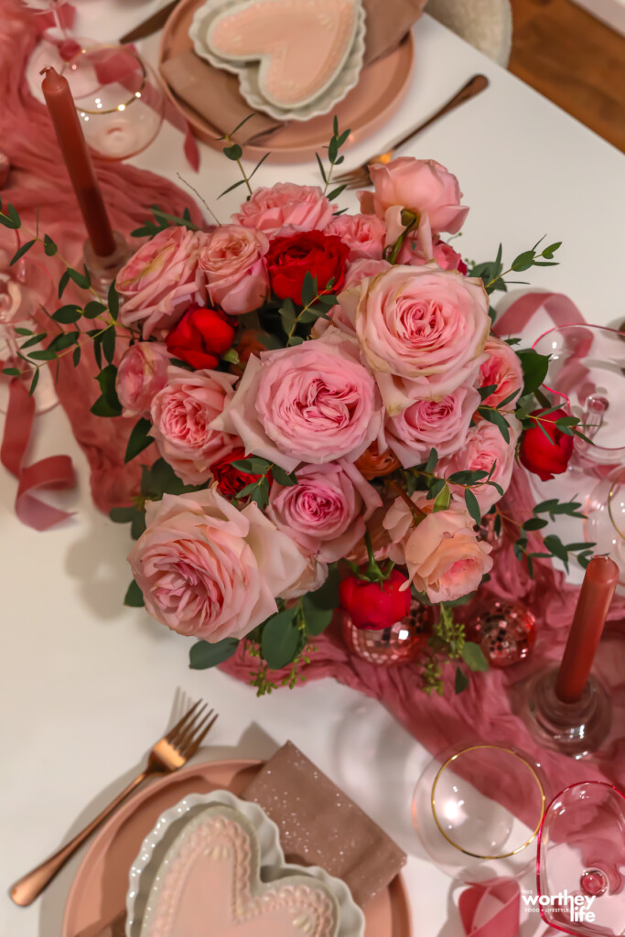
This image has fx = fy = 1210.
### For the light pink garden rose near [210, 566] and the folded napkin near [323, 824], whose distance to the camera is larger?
the folded napkin

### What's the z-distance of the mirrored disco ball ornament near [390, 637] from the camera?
872 mm

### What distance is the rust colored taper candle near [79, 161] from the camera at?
931 mm

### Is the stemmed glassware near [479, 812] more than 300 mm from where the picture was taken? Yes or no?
yes

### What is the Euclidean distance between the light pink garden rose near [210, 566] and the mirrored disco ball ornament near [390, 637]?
234 mm

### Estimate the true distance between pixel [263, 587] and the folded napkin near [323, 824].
222 mm

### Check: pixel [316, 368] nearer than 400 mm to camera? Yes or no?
no

